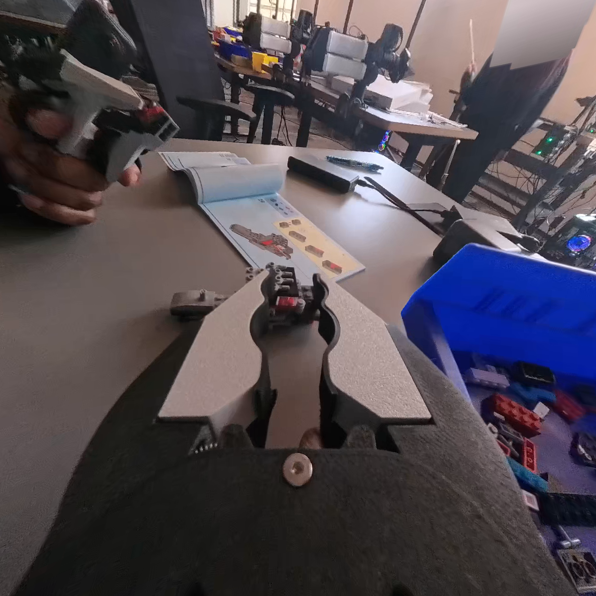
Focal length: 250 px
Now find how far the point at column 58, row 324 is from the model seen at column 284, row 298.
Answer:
approximately 16.6 centimeters
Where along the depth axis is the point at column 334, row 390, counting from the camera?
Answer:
approximately 7.1 centimeters
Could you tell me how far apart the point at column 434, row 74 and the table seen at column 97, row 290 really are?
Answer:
approximately 475.6 centimeters
